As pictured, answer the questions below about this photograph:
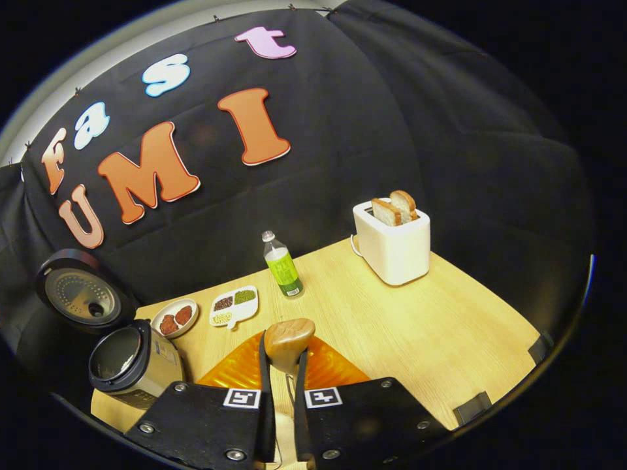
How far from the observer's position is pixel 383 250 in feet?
1.443

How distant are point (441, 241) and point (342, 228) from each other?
46.3 cm

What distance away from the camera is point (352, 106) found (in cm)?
62.0

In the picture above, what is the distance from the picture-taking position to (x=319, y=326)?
43.6cm

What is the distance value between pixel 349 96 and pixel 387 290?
73.5cm

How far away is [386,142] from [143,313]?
4.380 feet

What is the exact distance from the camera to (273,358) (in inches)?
3.86

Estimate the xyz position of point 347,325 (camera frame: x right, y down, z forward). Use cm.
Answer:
(8.0, 21.9, 41.1)

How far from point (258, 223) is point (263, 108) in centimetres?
46.3

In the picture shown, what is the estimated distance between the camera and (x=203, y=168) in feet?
1.942

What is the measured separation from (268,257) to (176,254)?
1.498 ft

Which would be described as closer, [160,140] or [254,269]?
[160,140]

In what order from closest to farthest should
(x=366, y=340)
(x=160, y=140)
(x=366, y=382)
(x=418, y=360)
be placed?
(x=366, y=382) < (x=418, y=360) < (x=366, y=340) < (x=160, y=140)

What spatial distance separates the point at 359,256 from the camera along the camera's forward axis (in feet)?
2.161

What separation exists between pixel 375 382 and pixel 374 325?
0.361 metres

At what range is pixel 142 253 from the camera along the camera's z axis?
2.107 ft

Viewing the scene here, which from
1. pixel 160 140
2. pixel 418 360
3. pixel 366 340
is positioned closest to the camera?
pixel 418 360

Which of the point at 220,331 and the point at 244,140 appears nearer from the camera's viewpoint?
the point at 220,331

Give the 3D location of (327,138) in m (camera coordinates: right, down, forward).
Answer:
(0.061, -0.377, 0.654)

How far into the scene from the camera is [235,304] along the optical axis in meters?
0.573

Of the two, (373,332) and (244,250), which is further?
(244,250)

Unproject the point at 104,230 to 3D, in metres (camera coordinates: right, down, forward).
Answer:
(-0.876, -0.028, 0.550)

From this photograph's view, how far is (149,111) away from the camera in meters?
0.437
